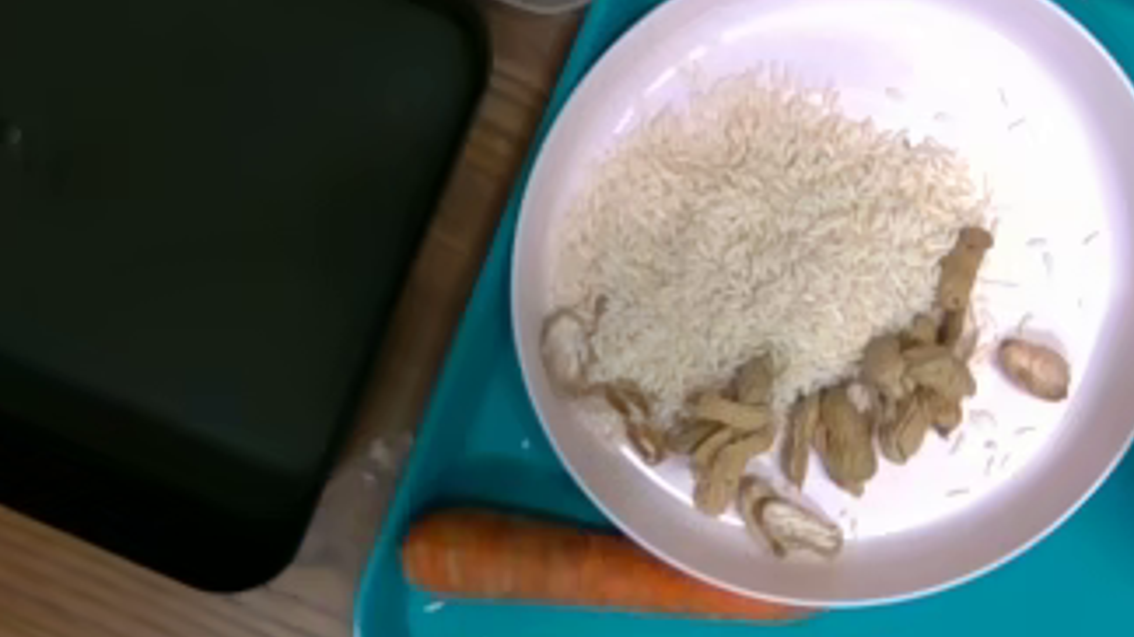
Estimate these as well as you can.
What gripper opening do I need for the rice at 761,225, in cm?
Looks like 9.8 centimeters.
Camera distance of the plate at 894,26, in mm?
About 313 millimeters.
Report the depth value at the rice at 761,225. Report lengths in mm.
Roughly 327 millimeters from the viewpoint.
